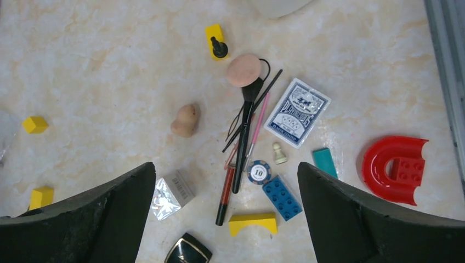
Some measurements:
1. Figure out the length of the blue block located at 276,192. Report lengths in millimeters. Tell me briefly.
Measured end to end, the blue block located at 276,192 is approximately 64 mm.
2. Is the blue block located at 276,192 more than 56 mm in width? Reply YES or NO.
NO
